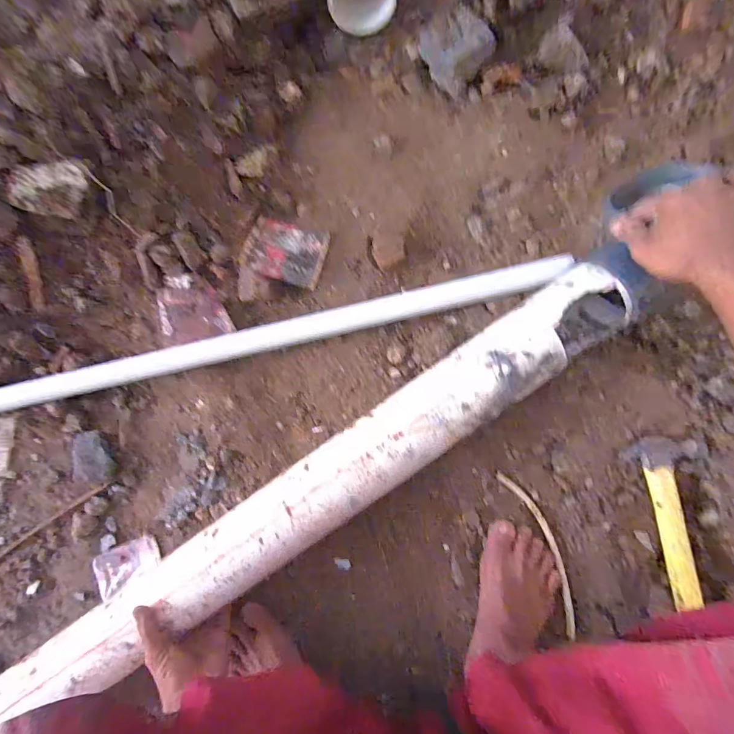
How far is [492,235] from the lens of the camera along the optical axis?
597 mm

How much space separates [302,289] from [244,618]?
17.90 inches

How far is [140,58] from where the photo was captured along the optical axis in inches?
20.39

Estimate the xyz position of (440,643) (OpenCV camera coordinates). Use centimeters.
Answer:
(9.3, 35.9, 50.8)

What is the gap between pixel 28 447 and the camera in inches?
21.84

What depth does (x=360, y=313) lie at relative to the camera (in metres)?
0.578

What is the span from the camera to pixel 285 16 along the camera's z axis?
586mm

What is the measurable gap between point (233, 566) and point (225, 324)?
321mm

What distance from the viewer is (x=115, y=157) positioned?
0.523 m

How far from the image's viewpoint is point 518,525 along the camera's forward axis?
1.725ft

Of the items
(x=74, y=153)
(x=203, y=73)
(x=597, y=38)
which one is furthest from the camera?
(x=597, y=38)

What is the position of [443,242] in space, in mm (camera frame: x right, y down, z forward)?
(107, -177, 591)

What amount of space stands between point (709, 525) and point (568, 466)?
0.174m

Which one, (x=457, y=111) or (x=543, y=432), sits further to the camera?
(x=457, y=111)

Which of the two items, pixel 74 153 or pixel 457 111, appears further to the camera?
pixel 457 111

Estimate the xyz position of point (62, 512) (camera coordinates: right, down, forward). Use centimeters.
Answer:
(-44.9, 21.6, 53.6)

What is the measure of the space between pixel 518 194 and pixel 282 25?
422mm

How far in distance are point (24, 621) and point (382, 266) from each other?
0.725 metres

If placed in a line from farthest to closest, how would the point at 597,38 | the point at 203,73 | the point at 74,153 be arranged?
the point at 597,38 → the point at 203,73 → the point at 74,153

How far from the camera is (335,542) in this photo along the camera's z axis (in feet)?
1.800

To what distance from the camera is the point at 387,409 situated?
0.478 metres

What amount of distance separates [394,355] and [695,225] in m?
0.331
